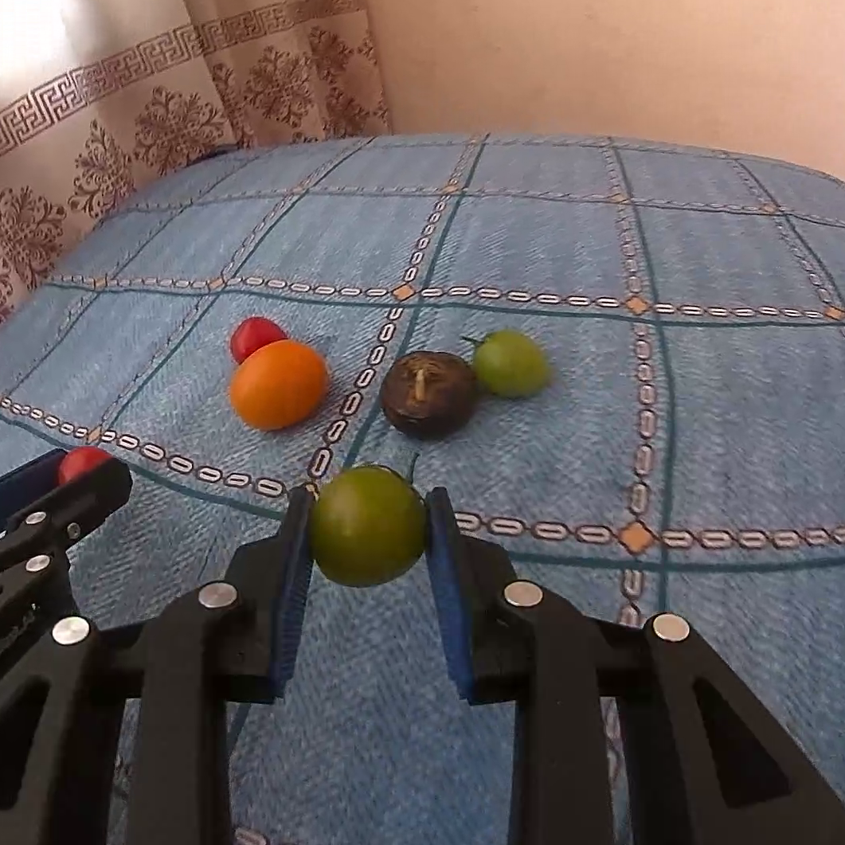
Could you tell me whether the dark brown fruit at pixel (431, 389) would fit into a gap 1.7 cm wide? (yes/no)
no
Could you tell me whether the orange fruit at pixel (280, 381) would fit into a gap 3 cm wide? (yes/no)
no
What's the distance between the green tomato at pixel (369, 522) and the orange fruit at pixel (280, 381)? Round it.
Close to 10 cm.
